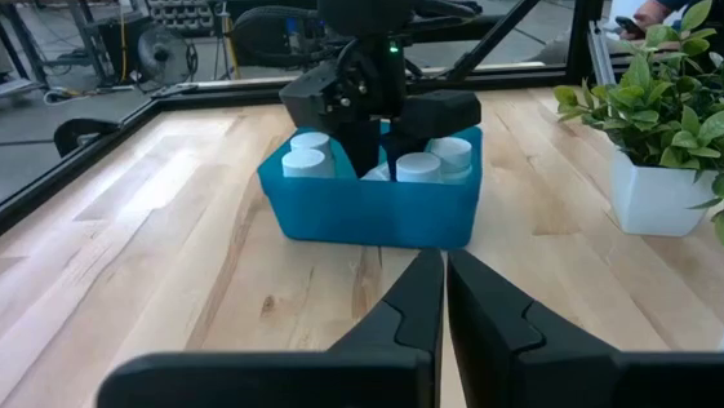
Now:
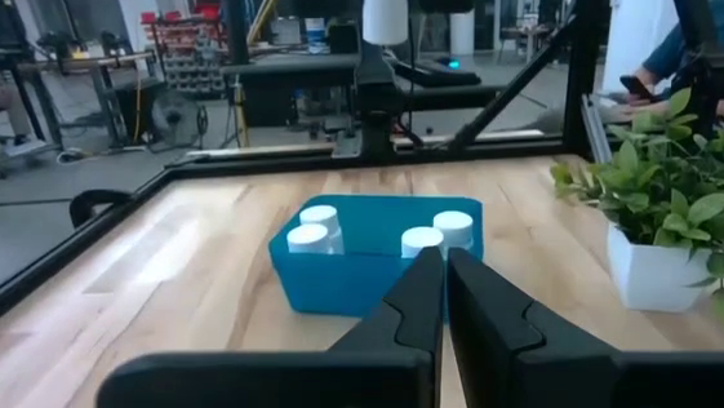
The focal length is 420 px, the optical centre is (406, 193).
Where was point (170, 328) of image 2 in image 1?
[164, 253]
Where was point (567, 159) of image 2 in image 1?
[570, 88]
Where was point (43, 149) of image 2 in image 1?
[28, 88]
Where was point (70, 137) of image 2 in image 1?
[54, 76]
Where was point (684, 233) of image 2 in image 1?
[693, 150]
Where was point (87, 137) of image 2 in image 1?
[72, 76]
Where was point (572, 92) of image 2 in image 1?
[578, 21]
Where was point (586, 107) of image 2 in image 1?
[593, 35]
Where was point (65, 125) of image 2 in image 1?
[48, 63]
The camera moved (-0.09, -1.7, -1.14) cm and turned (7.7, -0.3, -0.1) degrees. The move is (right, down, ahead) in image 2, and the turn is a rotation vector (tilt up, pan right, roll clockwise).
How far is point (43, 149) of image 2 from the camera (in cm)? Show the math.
Match in image 1: (28, 88)
Lens distortion: small
With the camera's turn undone = (28, 88) rotated by (-7.7, 0.3, 0.1) degrees = (41, 146)
Disparity in y = 146 − 149 = -3 px, too small to triangulate
Depth ≈ 291.2 cm
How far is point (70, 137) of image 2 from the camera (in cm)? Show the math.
Match in image 1: (54, 76)
Lens distortion: small
With the camera's turn undone = (54, 76) rotated by (-7.7, 0.3, 0.1) degrees = (67, 135)
Disparity in x = 67 − 70 = -3 px, too small to triangulate
Depth ≈ 311.4 cm
